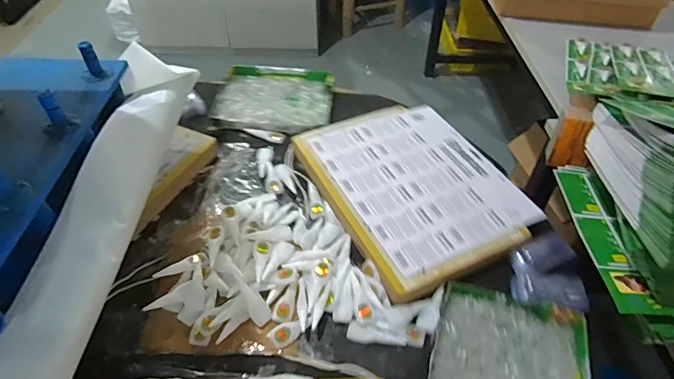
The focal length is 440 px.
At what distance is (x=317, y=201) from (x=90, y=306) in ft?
1.36

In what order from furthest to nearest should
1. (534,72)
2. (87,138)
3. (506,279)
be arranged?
(534,72) > (506,279) > (87,138)

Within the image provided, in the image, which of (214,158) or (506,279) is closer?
(506,279)

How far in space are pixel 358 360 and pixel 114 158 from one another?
450mm

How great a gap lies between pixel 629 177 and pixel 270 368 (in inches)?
24.48

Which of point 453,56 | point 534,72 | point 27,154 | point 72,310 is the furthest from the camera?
point 453,56

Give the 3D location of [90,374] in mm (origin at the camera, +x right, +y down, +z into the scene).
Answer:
(-340, 255, 615)

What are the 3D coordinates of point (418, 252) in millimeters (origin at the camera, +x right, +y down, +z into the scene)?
(134, 104, 724)

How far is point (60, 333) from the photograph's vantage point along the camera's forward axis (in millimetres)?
500

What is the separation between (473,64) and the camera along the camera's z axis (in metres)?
2.46

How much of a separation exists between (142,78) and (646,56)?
3.480 feet

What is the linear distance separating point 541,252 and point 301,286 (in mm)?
422

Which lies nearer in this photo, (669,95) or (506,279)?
(506,279)

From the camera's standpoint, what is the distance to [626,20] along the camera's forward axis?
54.74 inches

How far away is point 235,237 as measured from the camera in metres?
0.74

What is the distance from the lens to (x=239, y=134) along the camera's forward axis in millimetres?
965

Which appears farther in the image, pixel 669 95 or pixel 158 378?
pixel 669 95

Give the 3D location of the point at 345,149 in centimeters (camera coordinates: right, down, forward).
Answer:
(1.8, -8.1, 90.1)

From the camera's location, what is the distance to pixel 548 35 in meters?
1.23

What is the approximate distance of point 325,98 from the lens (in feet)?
3.41

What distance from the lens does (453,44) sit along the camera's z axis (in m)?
2.62

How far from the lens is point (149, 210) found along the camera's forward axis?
812 millimetres

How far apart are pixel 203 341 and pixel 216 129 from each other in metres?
0.48
